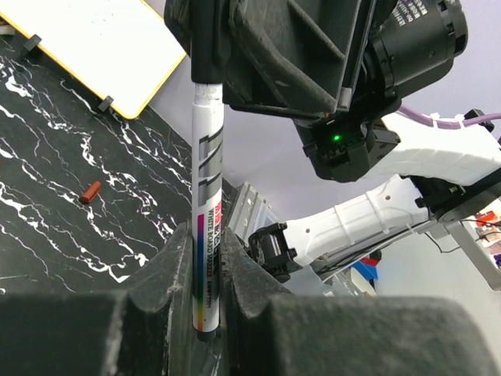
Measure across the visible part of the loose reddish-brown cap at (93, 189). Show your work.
True span ≈ 4.3 cm
Edge pixels: (82, 203), (100, 182)
Span in pixels = √((100 - 82)² + (203 - 182)²) = 28 px
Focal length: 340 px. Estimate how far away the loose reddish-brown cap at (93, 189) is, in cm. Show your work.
Distance = focal length × true span / span in pixels = 340 × 4.3 / 28 = 52.2 cm
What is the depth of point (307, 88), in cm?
12.7
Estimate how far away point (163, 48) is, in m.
0.659
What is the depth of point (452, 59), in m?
0.238
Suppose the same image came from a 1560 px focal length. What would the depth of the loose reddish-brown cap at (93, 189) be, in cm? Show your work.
Distance = focal length × true span / span in pixels = 1560 × 4.3 / 28 = 239.6 cm
